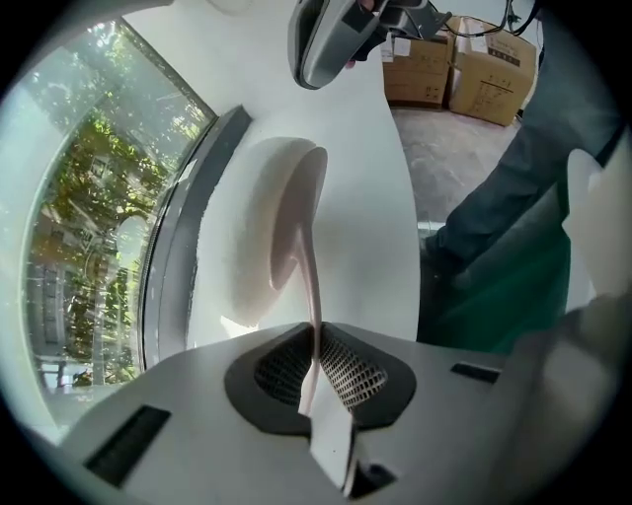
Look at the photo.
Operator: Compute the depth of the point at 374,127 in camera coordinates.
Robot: 16.5 cm.
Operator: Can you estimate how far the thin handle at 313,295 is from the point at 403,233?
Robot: 9.7 cm.
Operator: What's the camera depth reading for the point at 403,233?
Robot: 12.5 cm.
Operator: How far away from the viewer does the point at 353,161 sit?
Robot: 15.7 cm.
